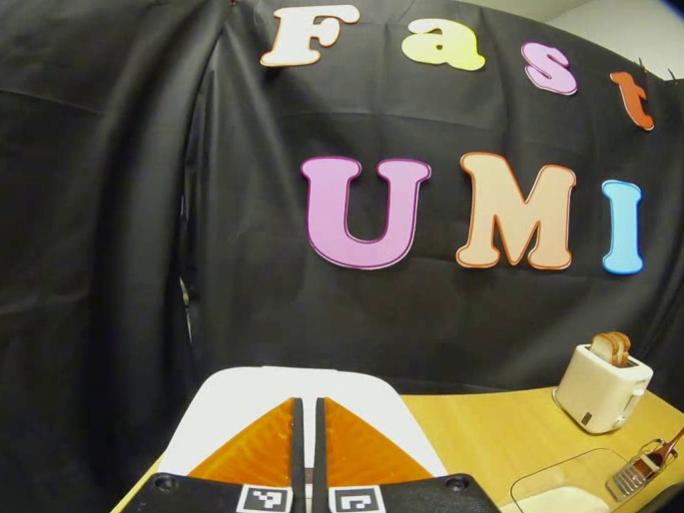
Operator: Who's farther from the camera here, the spot at column 315, row 44 or the spot at column 128, row 44?
Robot: the spot at column 315, row 44
Operator: Depth of the spot at column 381, row 298 from the viewer in cm?
Robot: about 73.7cm
Operator: Range to the spot at column 52, row 207 in cm?
Robot: about 34.7cm
